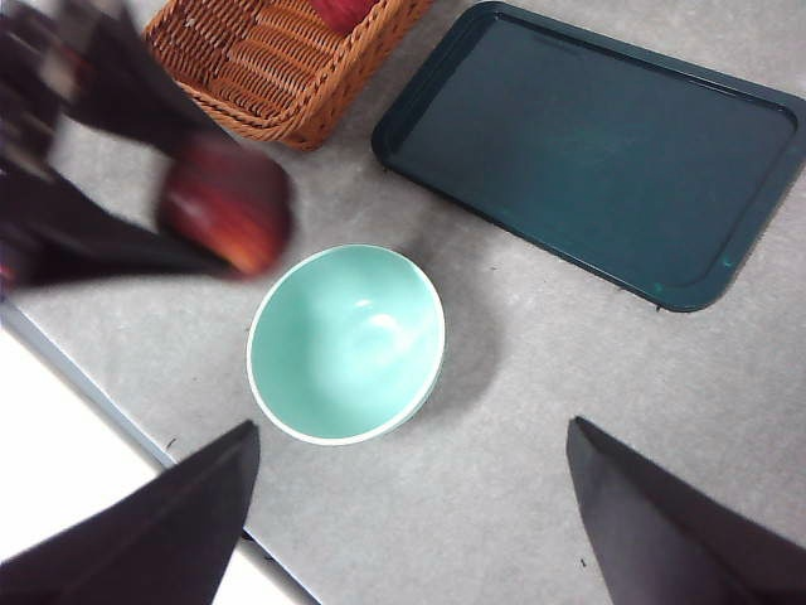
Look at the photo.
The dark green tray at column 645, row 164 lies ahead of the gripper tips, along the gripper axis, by 0.28 m.
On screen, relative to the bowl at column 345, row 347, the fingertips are lower.
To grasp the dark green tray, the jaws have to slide right.
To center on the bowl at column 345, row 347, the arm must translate left.
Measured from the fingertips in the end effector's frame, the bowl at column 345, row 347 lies 0.05 m to the left, 0.10 m down and 0.24 m forward.
